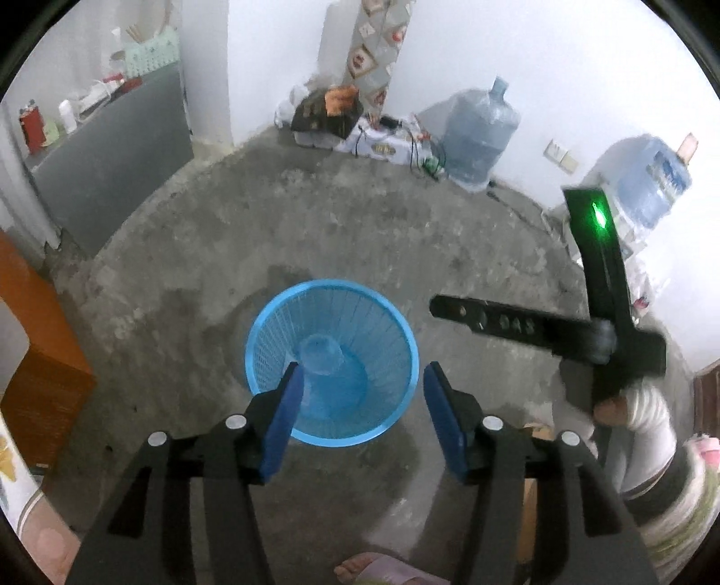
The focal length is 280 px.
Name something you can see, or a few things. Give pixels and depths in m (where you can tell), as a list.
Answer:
- blue mesh wastebasket [270,333]
- concrete floor [315,216]: 0.774 m
- orange cabinet [41,360]
- clear plastic cup [322,358]

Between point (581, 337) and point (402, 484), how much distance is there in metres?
0.562

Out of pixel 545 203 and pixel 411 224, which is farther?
pixel 545 203

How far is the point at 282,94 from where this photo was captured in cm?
91.2

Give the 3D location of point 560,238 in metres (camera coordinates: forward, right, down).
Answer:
(1.030, 0.944, -0.307)

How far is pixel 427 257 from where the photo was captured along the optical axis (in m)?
0.783

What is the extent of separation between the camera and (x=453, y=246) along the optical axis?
828mm

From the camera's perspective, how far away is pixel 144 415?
0.443 metres

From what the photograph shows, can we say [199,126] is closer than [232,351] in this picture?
No

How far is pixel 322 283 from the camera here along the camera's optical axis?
432 mm

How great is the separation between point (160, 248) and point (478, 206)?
43.48 inches

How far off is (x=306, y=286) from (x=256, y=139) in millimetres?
876

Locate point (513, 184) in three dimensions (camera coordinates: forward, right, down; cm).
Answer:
(109.7, 73.7, -57.4)

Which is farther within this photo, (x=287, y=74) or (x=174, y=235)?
(x=287, y=74)

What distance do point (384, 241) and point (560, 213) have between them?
103.5 centimetres

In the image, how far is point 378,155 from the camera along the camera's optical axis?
0.950 meters

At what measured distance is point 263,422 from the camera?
0.079m

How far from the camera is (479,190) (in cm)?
101.5
